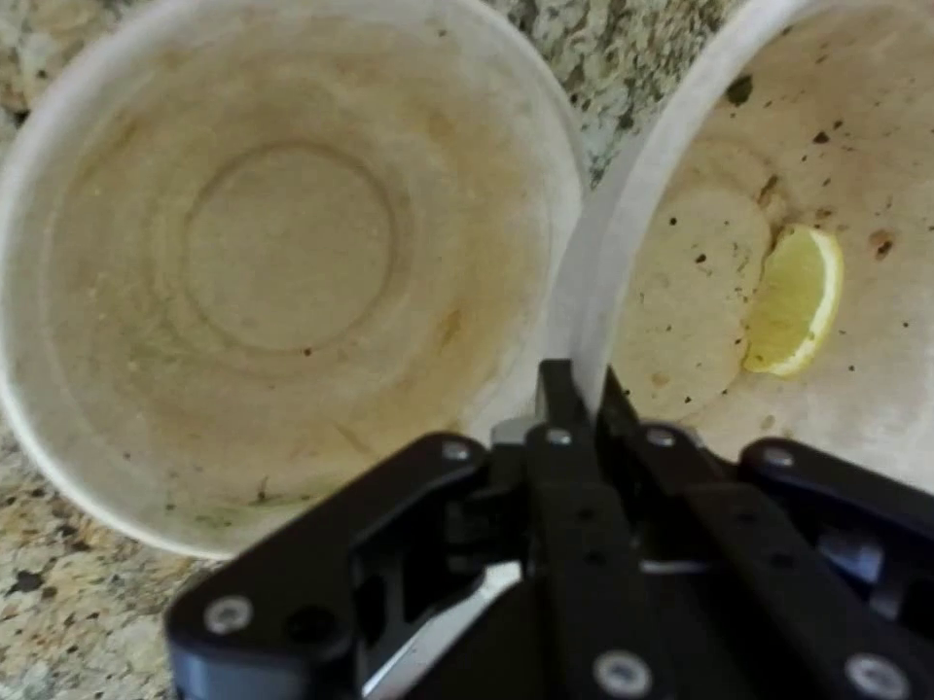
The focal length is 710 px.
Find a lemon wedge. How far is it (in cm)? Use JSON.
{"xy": [789, 319], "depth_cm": 25.1}
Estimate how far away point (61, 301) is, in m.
0.210
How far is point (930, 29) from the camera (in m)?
0.188
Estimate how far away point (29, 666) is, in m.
0.300
